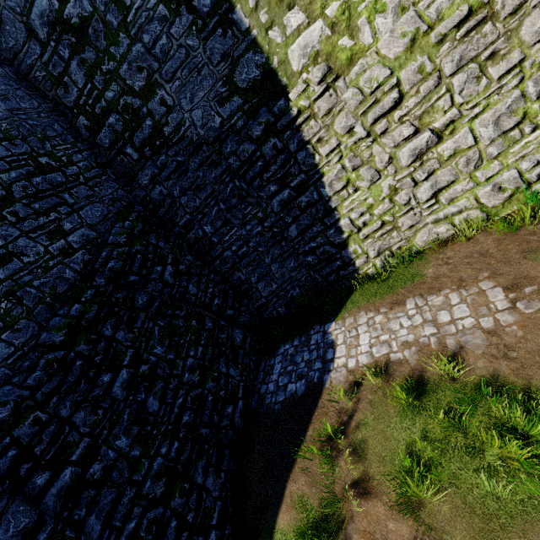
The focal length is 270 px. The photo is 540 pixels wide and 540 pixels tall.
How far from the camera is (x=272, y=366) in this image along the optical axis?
26.8 ft

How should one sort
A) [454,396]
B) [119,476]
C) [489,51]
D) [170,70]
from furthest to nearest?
1. [170,70]
2. [489,51]
3. [119,476]
4. [454,396]

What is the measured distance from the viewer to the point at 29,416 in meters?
4.69

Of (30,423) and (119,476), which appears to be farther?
(119,476)

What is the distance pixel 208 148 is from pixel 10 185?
5.00 meters

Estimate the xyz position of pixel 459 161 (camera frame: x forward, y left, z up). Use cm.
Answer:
(660, -463, 265)

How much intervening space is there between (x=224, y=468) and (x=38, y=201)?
7981mm

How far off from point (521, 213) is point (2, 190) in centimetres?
1182

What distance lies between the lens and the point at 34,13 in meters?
7.18

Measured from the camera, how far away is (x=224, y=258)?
9.30 m

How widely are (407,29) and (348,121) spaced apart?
6.67 feet

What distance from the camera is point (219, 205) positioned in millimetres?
8883

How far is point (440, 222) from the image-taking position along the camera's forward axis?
7.33 meters

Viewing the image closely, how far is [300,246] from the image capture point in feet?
28.7

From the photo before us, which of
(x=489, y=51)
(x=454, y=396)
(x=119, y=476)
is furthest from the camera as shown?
(x=489, y=51)

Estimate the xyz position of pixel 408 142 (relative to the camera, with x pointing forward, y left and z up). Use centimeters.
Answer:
(676, -347, 320)

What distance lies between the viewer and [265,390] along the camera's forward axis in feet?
24.9

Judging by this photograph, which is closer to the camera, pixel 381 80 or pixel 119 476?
pixel 119 476

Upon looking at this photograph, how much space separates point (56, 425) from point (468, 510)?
22.0ft

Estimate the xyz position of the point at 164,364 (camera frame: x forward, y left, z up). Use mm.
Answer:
(6656, 2590, -2340)

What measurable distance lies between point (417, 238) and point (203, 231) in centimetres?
662

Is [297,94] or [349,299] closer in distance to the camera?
[297,94]

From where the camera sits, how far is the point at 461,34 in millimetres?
5684
